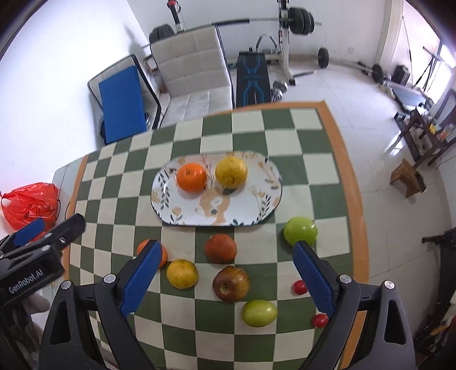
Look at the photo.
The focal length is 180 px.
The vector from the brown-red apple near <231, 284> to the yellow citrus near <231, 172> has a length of 0.187 metres.
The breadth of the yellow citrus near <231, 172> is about 0.060 metres.
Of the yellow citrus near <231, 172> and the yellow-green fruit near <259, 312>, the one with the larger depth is the yellow citrus.
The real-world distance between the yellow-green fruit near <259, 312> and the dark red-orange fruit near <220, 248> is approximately 0.128 metres.
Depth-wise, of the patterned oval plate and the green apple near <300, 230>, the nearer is the green apple.
